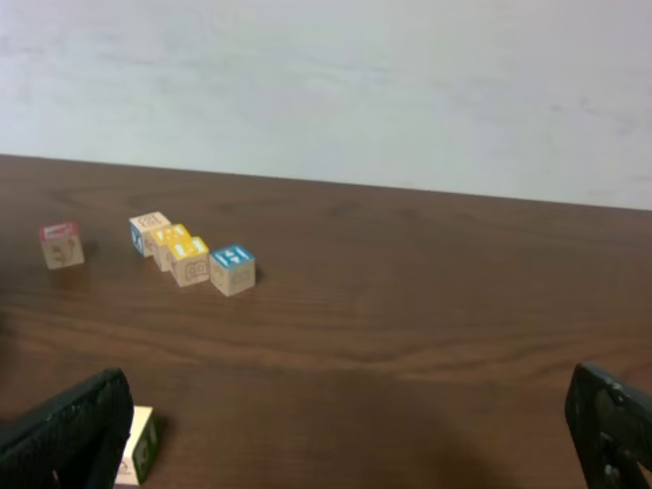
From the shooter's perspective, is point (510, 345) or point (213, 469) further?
point (510, 345)

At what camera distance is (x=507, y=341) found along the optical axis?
0.364m

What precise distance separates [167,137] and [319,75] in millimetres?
221

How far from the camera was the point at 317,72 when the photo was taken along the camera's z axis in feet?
1.790

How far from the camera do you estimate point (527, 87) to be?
544mm

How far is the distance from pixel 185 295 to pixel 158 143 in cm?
30.0

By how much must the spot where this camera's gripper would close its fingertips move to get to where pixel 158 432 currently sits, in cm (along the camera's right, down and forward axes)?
(-10.5, 8.0, 17.5)

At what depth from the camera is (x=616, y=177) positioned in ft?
1.962

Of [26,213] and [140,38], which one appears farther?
[140,38]

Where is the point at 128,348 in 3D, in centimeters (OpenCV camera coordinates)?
(-14.5, 7.6, 32.7)

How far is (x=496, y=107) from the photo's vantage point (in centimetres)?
55.8

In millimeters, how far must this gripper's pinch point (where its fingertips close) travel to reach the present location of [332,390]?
223

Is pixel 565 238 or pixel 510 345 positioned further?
pixel 565 238

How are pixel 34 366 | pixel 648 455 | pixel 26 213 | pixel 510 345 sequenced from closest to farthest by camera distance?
pixel 648 455 → pixel 34 366 → pixel 510 345 → pixel 26 213

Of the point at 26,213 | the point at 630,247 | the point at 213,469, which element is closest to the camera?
the point at 213,469

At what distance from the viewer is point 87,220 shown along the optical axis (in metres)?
0.479

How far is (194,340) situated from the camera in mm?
339

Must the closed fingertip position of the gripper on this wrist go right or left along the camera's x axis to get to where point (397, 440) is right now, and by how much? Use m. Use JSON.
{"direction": "right", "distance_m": 0.042}

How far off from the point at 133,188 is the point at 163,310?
250 millimetres

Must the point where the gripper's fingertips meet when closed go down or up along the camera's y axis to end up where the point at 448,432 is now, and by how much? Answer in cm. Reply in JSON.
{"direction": "down", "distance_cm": 8.8}

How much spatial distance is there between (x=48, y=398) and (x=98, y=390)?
0.251 m

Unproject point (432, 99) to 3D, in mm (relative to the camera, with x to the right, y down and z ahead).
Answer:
(136, -185, 556)

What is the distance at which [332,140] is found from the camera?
1.930 feet

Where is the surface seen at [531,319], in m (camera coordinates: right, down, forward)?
(0.185, 0.068, 0.390)

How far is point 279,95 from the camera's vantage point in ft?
1.843

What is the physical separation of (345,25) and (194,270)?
339mm

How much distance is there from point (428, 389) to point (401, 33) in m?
0.411
